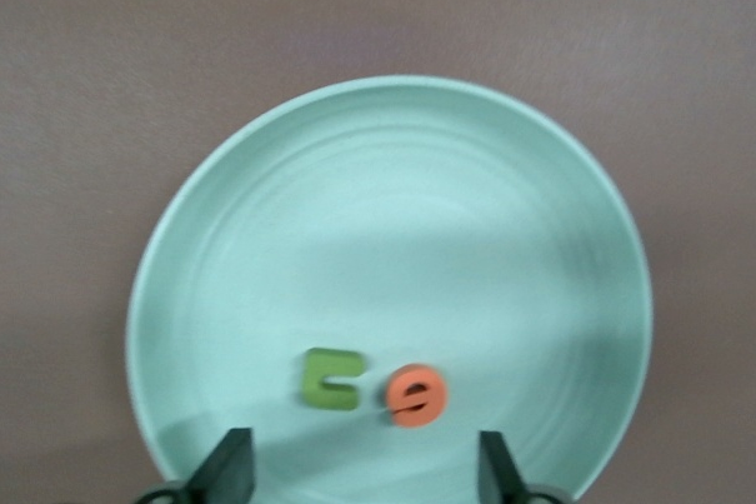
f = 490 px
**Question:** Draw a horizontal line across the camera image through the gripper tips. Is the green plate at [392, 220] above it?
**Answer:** yes

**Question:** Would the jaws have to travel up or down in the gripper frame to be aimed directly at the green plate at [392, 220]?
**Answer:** up

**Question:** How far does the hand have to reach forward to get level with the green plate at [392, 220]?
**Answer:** 39 mm

